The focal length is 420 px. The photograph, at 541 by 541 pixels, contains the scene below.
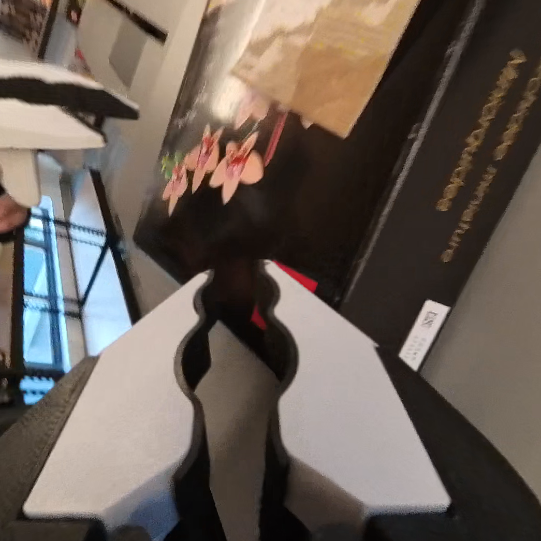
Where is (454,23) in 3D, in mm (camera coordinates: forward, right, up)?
(135, 53, 71)

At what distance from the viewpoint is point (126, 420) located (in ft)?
0.243

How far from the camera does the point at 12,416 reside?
12.26 inches

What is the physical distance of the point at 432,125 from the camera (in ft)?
0.446

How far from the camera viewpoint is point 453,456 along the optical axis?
0.233 feet

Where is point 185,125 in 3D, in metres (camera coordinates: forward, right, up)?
(0.239, -0.049, 0.078)

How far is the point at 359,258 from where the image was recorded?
5.53 inches

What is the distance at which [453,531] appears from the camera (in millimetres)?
60

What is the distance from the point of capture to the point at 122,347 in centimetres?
9.3

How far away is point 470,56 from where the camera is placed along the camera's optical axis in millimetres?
135

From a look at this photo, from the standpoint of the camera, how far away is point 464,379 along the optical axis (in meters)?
0.158
